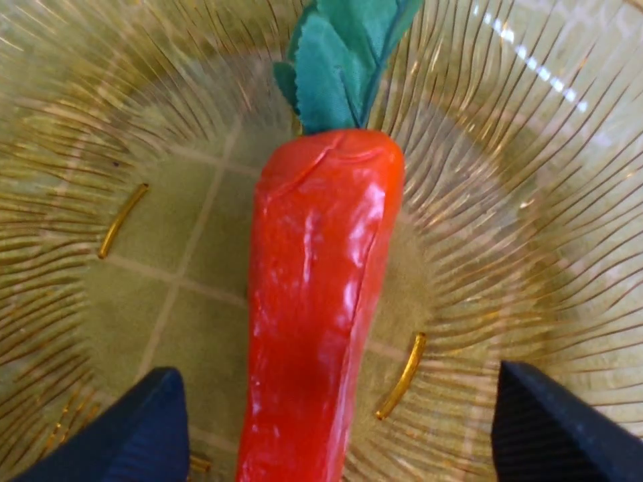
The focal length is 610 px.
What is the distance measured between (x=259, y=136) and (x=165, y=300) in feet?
0.191

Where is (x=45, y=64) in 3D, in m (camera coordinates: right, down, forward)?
(-0.081, -0.052, 0.180)

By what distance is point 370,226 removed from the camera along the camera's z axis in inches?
5.65

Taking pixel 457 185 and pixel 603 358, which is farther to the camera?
pixel 457 185

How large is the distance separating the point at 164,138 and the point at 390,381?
0.335ft

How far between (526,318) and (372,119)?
2.92 inches

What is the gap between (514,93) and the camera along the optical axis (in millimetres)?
170

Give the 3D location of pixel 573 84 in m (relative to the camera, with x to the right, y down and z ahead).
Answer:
(0.065, -0.041, 0.160)

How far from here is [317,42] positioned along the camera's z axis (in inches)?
6.00

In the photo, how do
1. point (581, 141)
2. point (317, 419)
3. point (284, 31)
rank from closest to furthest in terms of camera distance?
point (317, 419) < point (581, 141) < point (284, 31)

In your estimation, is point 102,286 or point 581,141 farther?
point 102,286

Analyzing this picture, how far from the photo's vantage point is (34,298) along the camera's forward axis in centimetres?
18.4

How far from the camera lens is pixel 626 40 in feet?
0.490

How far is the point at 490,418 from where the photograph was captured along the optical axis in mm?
163

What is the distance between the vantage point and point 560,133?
0.541 ft

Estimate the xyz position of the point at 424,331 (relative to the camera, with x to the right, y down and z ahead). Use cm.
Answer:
(2.9, 2.6, 17.3)

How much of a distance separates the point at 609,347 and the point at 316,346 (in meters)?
0.077

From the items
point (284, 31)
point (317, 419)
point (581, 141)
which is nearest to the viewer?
point (317, 419)

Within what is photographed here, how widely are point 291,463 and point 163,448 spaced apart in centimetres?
4.4

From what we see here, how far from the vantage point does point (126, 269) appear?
7.29 inches

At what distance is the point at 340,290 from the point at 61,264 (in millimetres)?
96

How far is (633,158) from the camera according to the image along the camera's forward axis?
154mm

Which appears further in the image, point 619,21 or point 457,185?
point 457,185
